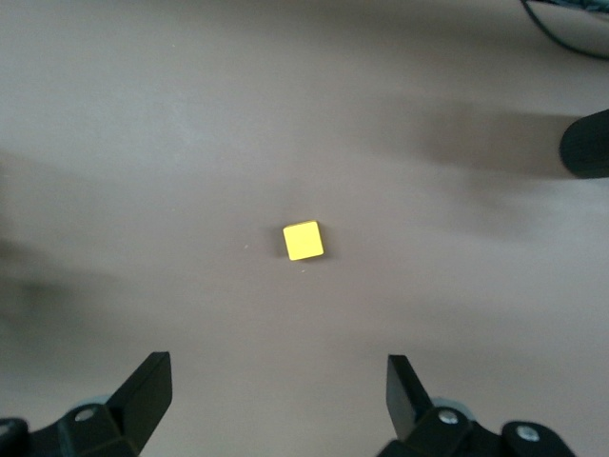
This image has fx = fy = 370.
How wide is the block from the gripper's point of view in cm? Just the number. 5.0
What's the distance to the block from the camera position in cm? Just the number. 54.1
